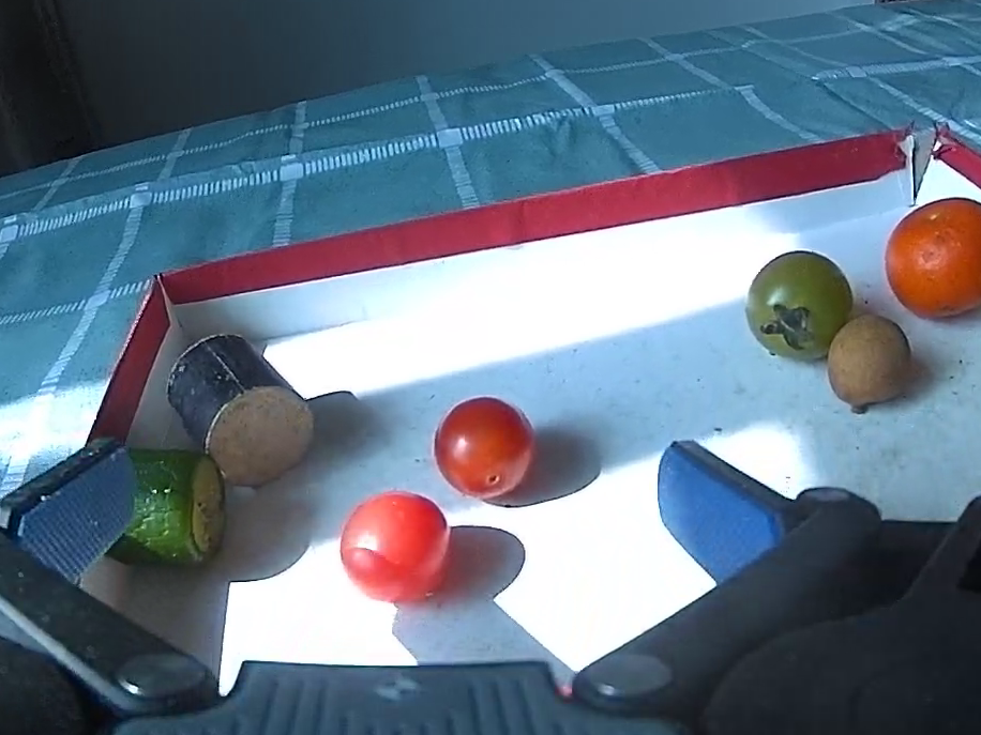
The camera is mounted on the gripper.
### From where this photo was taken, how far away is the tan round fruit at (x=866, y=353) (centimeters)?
About 19.5 centimeters

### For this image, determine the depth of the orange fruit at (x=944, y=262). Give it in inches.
About 8.4 inches

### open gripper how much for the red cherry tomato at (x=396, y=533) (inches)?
About 1.0 inches

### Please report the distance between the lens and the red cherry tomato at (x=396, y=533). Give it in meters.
About 0.173 meters

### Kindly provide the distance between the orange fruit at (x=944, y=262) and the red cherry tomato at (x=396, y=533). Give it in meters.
About 0.190 meters

